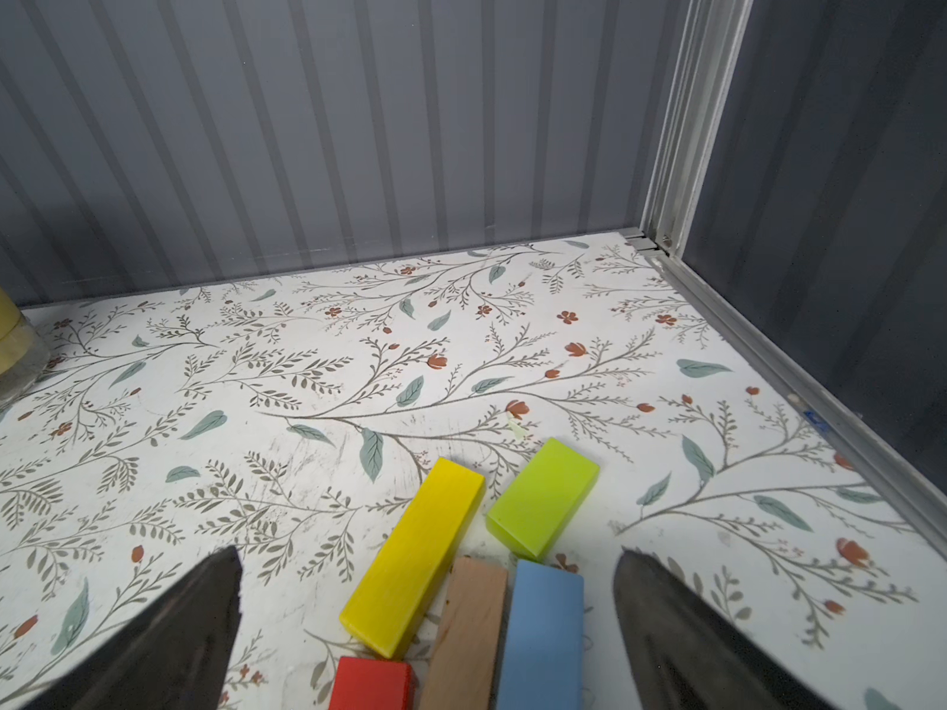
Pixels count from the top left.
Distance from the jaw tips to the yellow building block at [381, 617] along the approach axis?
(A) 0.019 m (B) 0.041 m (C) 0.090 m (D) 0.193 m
(B)
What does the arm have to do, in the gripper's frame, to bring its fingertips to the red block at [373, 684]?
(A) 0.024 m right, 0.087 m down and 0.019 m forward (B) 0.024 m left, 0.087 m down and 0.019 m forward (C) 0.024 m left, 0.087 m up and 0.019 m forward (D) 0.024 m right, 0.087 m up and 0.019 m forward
(B)
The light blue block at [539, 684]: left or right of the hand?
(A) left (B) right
(B)
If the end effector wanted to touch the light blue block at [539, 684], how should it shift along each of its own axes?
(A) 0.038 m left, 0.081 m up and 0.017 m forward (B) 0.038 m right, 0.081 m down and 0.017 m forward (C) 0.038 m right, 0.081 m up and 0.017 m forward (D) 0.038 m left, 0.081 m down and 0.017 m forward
(B)
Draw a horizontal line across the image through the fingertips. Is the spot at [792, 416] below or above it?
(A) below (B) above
(B)
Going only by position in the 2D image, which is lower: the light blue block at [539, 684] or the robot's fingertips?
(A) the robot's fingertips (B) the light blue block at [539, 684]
(B)
